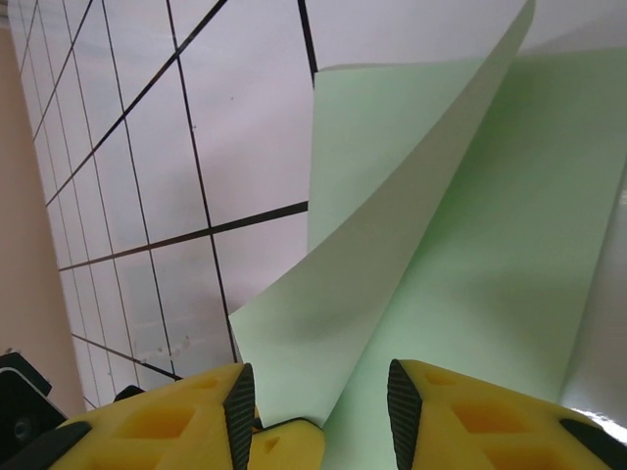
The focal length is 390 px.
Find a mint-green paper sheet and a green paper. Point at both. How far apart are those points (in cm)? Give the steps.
Mint-green paper sheet: at (486, 304), depth ≈ 10.6 cm
Green paper: at (304, 333), depth ≈ 11.7 cm
Offset across the image ≈ 5.2 cm
Depth offset = 11.7 − 10.6 = 1.1 cm
Total distance = √(offset across the image² + depth offset²) = √(5.2² + 1.1²) = 5.3 cm
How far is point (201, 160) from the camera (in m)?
0.211
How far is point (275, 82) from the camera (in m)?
0.156
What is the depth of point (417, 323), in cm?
12.3
